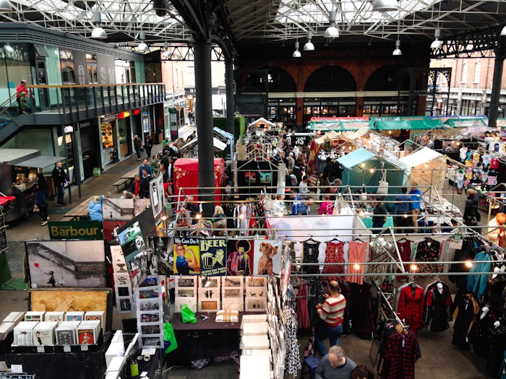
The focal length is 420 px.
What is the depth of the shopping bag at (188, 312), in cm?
727.7
